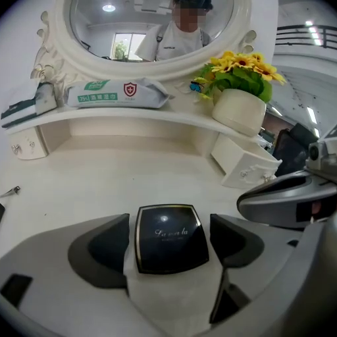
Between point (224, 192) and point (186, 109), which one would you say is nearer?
point (224, 192)

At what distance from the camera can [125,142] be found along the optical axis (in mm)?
232

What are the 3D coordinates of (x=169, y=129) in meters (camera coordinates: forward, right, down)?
(0.276, 0.001, -0.113)

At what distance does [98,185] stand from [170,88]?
0.260 metres

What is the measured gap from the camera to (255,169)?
0.452 feet

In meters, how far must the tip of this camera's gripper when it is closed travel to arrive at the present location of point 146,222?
0.039

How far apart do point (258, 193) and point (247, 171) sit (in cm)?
6.9

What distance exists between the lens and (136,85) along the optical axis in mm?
114

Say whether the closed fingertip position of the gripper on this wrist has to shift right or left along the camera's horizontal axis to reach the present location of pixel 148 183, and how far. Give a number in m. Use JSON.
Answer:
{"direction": "left", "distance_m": 0.041}

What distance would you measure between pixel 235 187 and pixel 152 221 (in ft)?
0.541

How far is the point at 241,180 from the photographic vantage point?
0.154 meters

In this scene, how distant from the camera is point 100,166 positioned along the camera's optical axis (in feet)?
0.517

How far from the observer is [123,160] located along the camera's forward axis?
0.181 meters

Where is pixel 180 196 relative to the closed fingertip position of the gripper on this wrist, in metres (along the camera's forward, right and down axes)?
(0.033, 0.007, -0.012)

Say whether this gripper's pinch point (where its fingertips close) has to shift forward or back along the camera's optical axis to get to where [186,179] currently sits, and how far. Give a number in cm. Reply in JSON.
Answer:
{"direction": "forward", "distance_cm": 6.1}

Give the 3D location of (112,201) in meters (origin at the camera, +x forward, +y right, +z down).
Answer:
(0.117, -0.073, 0.043)

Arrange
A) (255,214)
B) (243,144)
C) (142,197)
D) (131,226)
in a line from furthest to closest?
1. (243,144)
2. (142,197)
3. (131,226)
4. (255,214)

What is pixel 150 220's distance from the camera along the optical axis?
9.1 cm

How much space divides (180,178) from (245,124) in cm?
16.4

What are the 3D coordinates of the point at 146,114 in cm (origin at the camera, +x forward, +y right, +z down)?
(14.3, -3.5, -8.4)

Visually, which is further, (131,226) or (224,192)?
(224,192)

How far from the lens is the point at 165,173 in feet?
0.573

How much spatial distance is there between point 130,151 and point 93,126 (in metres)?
0.149

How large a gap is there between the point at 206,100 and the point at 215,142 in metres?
0.126

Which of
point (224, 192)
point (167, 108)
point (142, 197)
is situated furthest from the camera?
point (167, 108)

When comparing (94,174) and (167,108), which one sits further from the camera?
(167,108)

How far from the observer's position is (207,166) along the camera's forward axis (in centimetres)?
21.1
